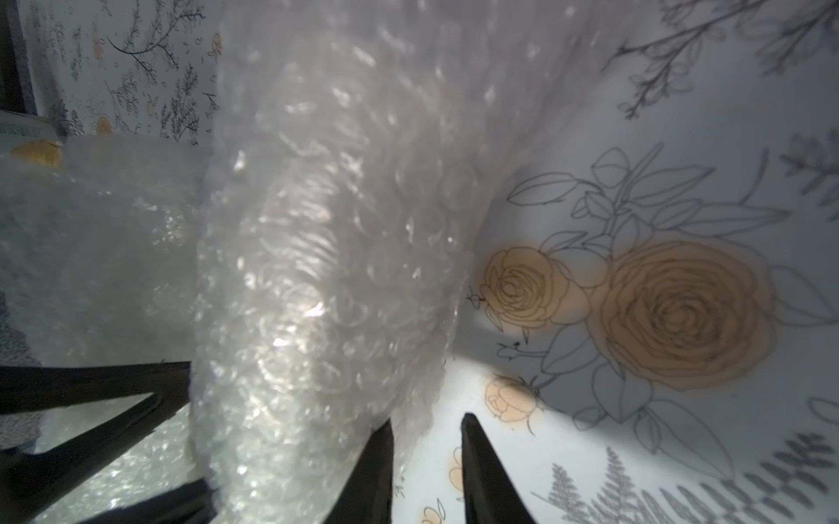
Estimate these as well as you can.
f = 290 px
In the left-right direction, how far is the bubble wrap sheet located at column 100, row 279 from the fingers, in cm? I'd say 12.0 centimetres left.
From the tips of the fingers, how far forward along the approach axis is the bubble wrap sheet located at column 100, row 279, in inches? Around 1.2 inches to go.
